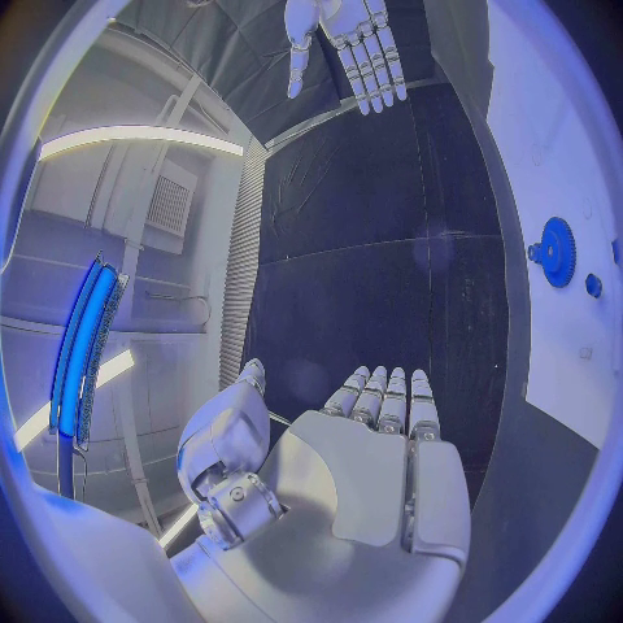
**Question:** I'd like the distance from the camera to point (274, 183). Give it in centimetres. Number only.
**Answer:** 106.3

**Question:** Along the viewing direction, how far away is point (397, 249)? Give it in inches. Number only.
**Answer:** 26.4

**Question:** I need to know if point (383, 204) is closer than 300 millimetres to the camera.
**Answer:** No

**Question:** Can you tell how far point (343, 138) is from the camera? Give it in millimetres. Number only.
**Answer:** 805

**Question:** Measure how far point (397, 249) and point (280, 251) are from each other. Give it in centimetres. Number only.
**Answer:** 62.8

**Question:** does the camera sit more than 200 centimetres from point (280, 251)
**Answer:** No

